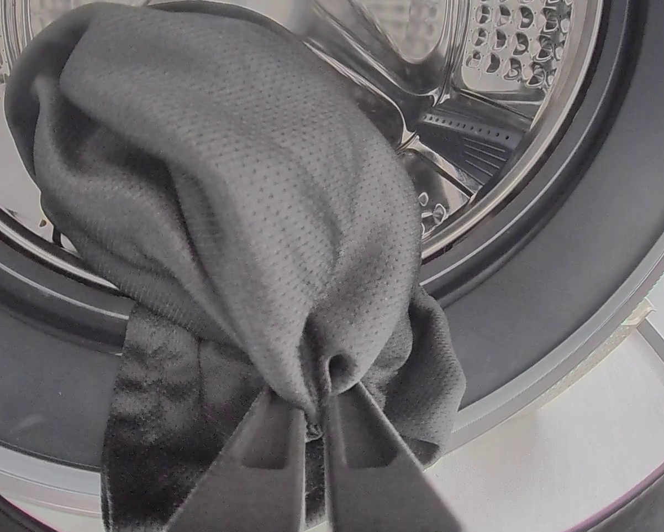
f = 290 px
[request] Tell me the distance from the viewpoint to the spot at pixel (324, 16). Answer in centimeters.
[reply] 21 centimeters or so.
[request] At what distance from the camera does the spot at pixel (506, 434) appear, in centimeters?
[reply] Roughly 53 centimeters from the viewpoint.
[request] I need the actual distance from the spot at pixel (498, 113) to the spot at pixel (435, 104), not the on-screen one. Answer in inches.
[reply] Close to 4 inches.
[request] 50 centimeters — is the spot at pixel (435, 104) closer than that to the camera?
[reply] yes
